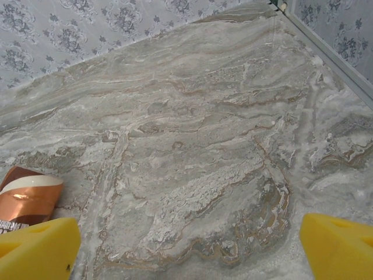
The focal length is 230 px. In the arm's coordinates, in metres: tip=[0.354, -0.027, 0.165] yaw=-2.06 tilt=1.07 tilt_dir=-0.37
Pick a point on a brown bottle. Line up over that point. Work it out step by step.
Brown bottle: pixel (26, 195)
Where the gripper would land: (224, 267)
Gap right in the image ~ -0.196 m
Gap up in the image ~ 0.067 m
Image right, in the arm's axes = (cos(yaw), sin(yaw)) = (cos(-2.06), sin(-2.06)) = (-0.470, -0.883)
Image up, in the arm's axes = (-sin(yaw), cos(yaw)) = (0.883, -0.470)
Move = gap right * image right + gap up * image up = -0.196 * (-0.470, -0.883) + 0.067 * (0.883, -0.470) = (0.151, 0.142) m
Goal = tip + move = (0.354, -0.027) + (0.151, 0.142) = (0.505, 0.115) m
Distance to move = sqrt(0.151**2 + 0.142**2) = 0.207 m
Lined up before the move (within 0.02 m)? 0.207 >= 0.02, so no
